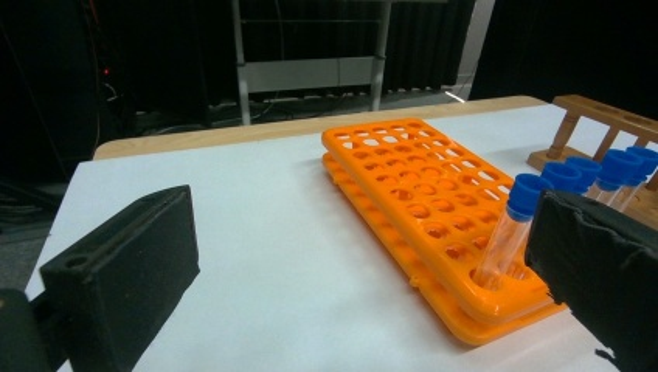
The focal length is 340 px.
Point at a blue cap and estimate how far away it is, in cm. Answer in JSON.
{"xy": [528, 186], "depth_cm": 16.4}
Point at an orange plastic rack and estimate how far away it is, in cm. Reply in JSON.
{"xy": [425, 191], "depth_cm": 28.0}
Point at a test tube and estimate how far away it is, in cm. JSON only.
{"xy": [508, 237], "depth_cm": 17.5}
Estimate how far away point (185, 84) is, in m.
1.607
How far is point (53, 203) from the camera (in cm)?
119.3
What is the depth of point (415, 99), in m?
2.461
